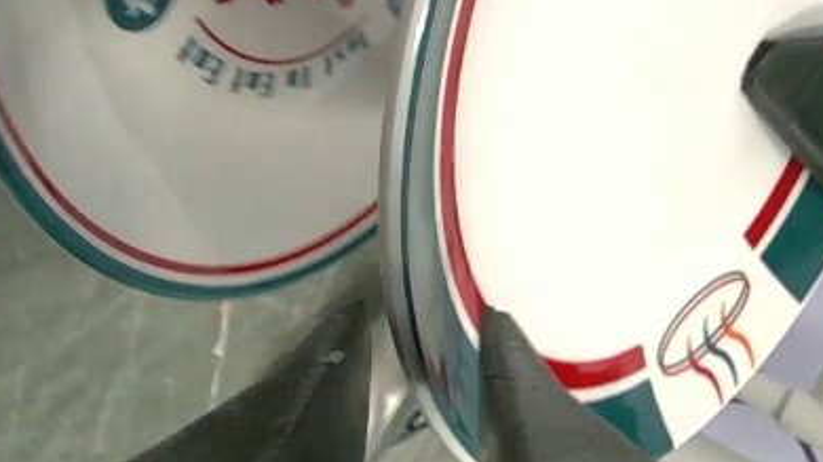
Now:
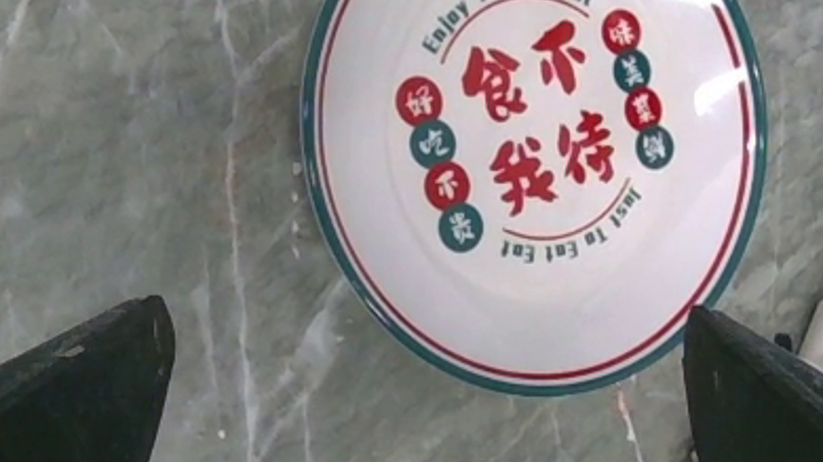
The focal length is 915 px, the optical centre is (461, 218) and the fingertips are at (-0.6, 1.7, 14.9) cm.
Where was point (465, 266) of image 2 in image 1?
[120, 53]
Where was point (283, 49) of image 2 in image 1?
out of view
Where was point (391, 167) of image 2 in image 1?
out of view
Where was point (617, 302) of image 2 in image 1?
[290, 181]
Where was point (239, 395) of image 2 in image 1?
out of view
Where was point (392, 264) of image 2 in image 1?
out of view
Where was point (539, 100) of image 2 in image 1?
out of view
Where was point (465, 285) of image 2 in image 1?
[109, 83]
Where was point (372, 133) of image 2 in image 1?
out of view
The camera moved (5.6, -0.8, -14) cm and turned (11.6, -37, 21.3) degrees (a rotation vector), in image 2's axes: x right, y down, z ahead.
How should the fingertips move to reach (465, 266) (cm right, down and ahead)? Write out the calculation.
Match in image 1: (120, 53)
Lens distortion: small
With the camera's turn undone = (120, 53) rotated by (-11.6, 37, -21.3) degrees = (721, 264)
Shift in x = 721 - 465 = 256 px
Pixels from centre = 721 - 461 = 260 px
Depth = (focal length * move right - pixels from centre * move ahead) / shift = (915 * 5.6 - 260 * (-14)) / 256 = (5124 - (-3640)) / 256 = 8764 / 256 = 34.2 cm
Right of the camera = (x - centre x) * depth / focal length = (465 - 461) * 34.2 / 915 = 0.1 cm
Down from the camera = (y - centre y) * depth / focal length = (266 - 218) * 34.2 / 915 = 1.8 cm
Offset = (right, down, depth) - fingertips = (0.1, 1.8, 34.2) - (-0.6, 1.7, 14.9) = (0.7, 0.1, 19.3) cm
Between the fingers? no
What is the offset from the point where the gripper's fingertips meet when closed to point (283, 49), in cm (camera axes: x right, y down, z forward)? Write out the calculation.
Match in image 1: out of view, so can't triangulate
Depth by eye ~ 31.9 cm
Right of the camera = (x - centre x) * depth / focal length = (283 - 461) * 31.9 / 915 = -6.2 cm
Down from the camera = (y - centre y) * depth / focal length = (49 - 218) * 31.9 / 915 = -5.9 cm
Offset = (right, down, depth) - fingertips = (-6.2, -5.9, 31.9) - (-0.6, 1.7, 14.9) = (-5.6, -7.6, 17.0) cm
Between the fingers? no
